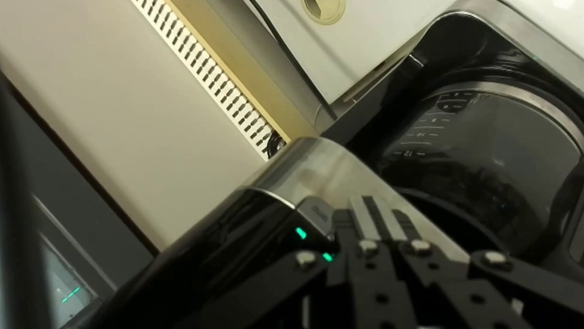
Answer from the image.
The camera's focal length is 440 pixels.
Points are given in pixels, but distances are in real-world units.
**From point 198,244, how far is point 361,246? Answer in a sentence.**
The distance separating point 198,244 and point 361,246 is roughly 6.8 cm.

**Roughly how far is point 219,115 from point 562,163 in the actual scene? Answer in a sentence.**
In the real scene, point 219,115 and point 562,163 are separated by 46.1 cm, point to point.

**Depth reading at point 198,244? Answer in a sentence.**
Looking through the camera, point 198,244 is about 16.5 cm away.

**Which object, point 192,80 or point 361,246, has more distance to the camera? Answer in a sentence.**
Of point 192,80 and point 361,246, the more distant from the viewpoint is point 192,80.

